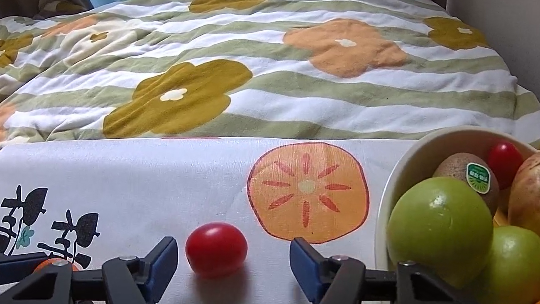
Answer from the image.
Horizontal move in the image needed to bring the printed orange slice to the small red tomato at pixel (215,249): left.
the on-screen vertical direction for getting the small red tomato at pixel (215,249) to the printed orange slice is up
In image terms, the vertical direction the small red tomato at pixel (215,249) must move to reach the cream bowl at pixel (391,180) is up.
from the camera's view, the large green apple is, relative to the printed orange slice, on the right.
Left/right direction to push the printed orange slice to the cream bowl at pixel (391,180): right.
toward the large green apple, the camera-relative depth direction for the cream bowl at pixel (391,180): closer
